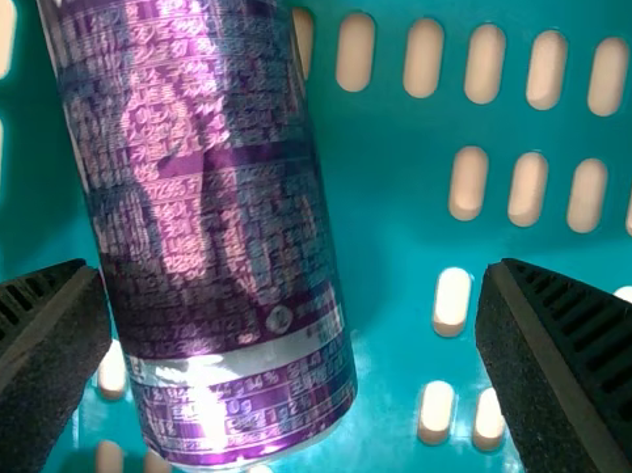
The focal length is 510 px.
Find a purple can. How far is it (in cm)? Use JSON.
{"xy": [219, 212], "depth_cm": 10.2}
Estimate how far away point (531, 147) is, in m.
0.152
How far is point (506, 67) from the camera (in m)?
0.149
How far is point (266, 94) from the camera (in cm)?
10.5
